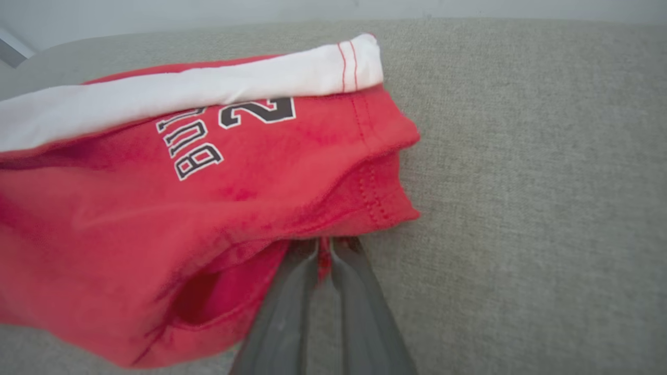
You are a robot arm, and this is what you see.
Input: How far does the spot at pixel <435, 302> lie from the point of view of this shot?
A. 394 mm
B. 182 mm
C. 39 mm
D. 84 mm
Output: D. 84 mm
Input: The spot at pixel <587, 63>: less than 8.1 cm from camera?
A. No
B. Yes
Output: A. No
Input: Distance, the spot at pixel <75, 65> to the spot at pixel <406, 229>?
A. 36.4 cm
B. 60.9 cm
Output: A. 36.4 cm
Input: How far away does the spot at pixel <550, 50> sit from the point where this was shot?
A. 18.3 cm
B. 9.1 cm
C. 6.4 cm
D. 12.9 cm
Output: D. 12.9 cm
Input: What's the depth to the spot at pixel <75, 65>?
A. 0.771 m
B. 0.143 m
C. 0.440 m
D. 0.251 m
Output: D. 0.251 m
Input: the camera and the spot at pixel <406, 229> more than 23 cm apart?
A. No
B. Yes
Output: A. No
